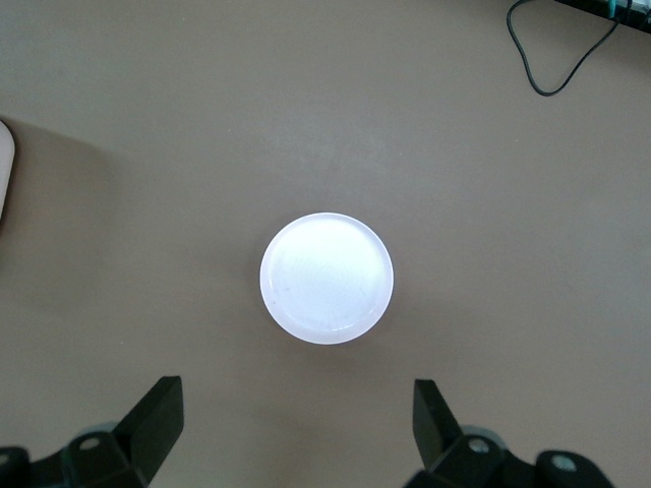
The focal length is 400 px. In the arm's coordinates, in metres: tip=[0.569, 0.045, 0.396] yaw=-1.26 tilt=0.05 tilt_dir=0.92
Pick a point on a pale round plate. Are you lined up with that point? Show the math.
Pale round plate: pixel (327, 269)
Spot straight below the gripper: (326, 267)
Gap right in the picture ≈ 0.001 m
Gap up in the picture ≈ -0.003 m
Picture right, in the arm's axes = (cos(yaw), sin(yaw)) = (cos(-1.26), sin(-1.26)) = (0.306, -0.952)
Picture up, in the arm's axes = (-sin(yaw), cos(yaw)) = (0.952, 0.306)
Move = gap right × picture right + gap up × picture up = 0.001 × (0.306, -0.952) + (-0.003) × (0.952, 0.306) = (-0.003, -0.002) m
Target = tip + move = (0.569, 0.045) + (-0.003, -0.002) = (0.566, 0.043) m
Distance to move = √((-0.003)² + (-0.002)²) = 0.004 m
Lined up (within 0.02 m)? 0.004 < 0.02, so yes
